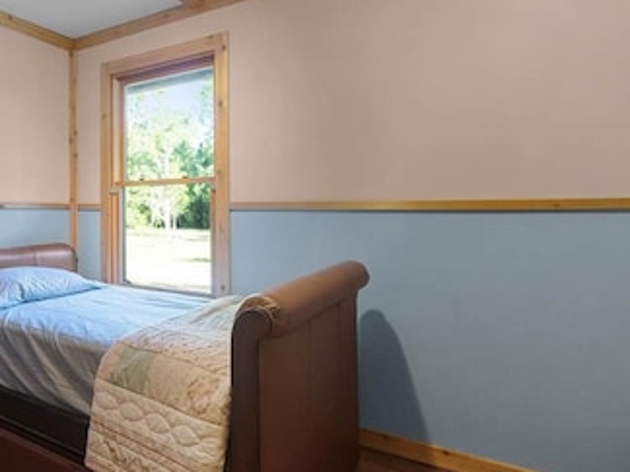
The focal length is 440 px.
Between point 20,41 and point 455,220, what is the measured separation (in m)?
2.95

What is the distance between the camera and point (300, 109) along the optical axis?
243 cm

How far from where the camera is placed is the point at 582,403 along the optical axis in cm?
211

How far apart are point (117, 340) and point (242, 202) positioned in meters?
1.25

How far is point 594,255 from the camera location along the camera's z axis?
81.5 inches

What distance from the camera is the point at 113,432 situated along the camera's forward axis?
137 centimetres

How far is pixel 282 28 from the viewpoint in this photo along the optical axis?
96.0 inches

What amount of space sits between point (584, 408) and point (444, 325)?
22.2 inches

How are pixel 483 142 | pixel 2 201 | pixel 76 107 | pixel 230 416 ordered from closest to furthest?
pixel 230 416
pixel 483 142
pixel 2 201
pixel 76 107

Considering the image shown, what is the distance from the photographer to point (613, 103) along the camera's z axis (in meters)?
2.00

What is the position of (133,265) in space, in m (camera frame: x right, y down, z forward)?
(-1.37, 0.21, 3.06)

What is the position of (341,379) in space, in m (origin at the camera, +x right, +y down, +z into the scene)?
(0.07, 0.58, 1.93)

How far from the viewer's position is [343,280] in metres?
1.74

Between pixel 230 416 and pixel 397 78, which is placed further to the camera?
pixel 397 78

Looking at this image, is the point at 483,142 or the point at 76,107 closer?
the point at 483,142

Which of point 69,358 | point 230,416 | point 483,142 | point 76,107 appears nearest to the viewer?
point 230,416

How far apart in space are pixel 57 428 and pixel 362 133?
6.24 ft

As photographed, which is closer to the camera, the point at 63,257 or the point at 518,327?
the point at 518,327

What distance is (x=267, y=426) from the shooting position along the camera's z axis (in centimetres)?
127

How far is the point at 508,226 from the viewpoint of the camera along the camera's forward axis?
2158 millimetres

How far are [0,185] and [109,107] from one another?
0.93 metres

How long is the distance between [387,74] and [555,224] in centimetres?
98

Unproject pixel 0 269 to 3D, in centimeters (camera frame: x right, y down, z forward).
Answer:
(-185, 20, 227)
